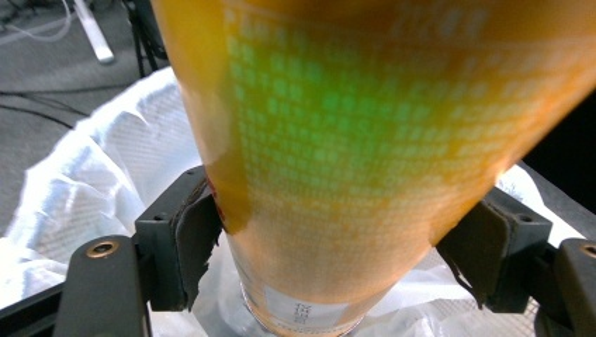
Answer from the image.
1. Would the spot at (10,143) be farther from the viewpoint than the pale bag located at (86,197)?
yes
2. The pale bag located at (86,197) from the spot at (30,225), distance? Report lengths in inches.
1
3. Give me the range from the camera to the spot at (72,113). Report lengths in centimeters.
130
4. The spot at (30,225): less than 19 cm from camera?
yes
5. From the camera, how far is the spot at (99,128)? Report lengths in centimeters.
15
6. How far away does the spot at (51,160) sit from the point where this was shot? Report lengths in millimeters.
139
